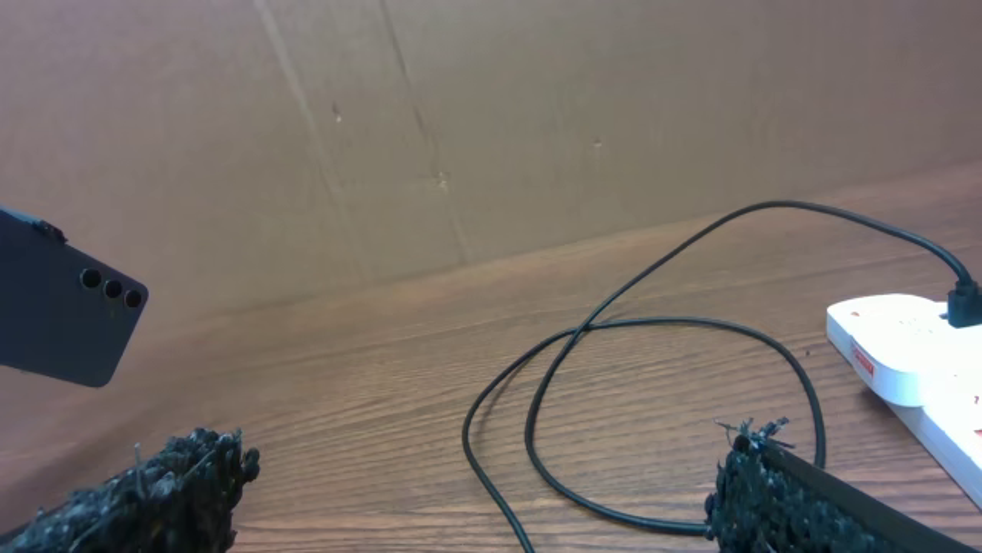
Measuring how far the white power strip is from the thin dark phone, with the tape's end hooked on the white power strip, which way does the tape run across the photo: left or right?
Left.

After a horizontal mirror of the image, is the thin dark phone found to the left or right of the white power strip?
Right.

